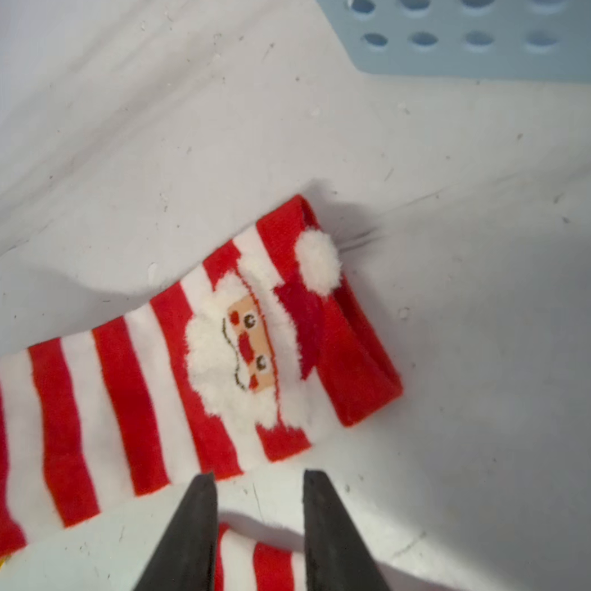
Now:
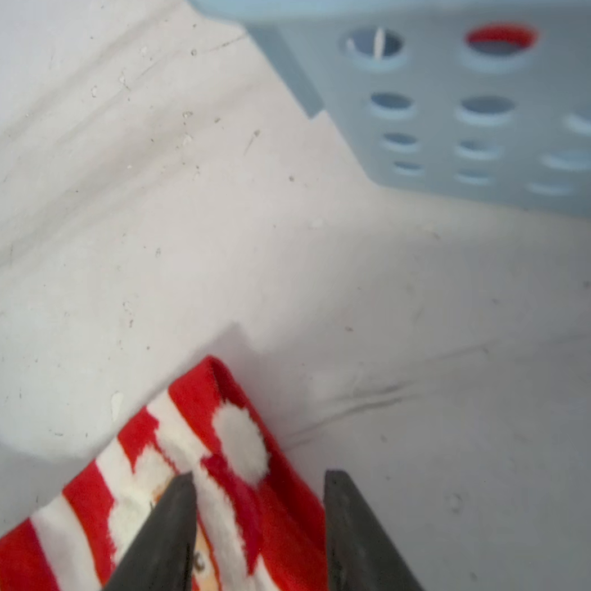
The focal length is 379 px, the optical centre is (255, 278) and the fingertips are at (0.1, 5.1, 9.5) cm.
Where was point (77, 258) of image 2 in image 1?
[124, 163]
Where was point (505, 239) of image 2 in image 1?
[458, 106]
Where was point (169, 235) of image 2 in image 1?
[199, 135]
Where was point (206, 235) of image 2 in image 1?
[227, 132]
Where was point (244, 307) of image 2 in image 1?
[255, 185]
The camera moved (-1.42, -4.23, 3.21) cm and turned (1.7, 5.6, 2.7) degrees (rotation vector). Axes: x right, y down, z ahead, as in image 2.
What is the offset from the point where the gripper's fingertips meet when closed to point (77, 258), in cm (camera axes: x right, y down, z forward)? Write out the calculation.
Match in image 1: (124, 163)
Lens distortion: small, but non-square pixels can throw off triangulation
Estimated depth ≈ 17.5 cm
Right of the camera = (x - centre x) * depth / focal length = (77 - 255) * 17.5 / 379 = -8.2 cm
Down from the camera = (y - centre y) * depth / focal length = (258 - 278) * 17.5 / 379 = -0.9 cm
Offset = (right, down, depth) - fingertips = (-8.2, -0.9, 17.5) - (0.1, 5.1, 9.5) = (-8.3, -6.0, 8.0) cm
Between the fingers? no
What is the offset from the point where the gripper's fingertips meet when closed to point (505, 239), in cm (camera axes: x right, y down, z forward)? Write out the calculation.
Match in image 1: (458, 106)
Lens distortion: small, but non-square pixels can throw off triangulation
Estimated depth ≈ 10.2 cm
Right of the camera = (x - centre x) * depth / focal length = (505 - 255) * 10.2 / 379 = 6.7 cm
Down from the camera = (y - centre y) * depth / focal length = (239 - 278) * 10.2 / 379 = -1.0 cm
Offset = (right, down, depth) - fingertips = (6.7, -1.0, 10.2) - (0.1, 5.1, 9.5) = (6.6, -6.1, 0.7) cm
Between the fingers? no
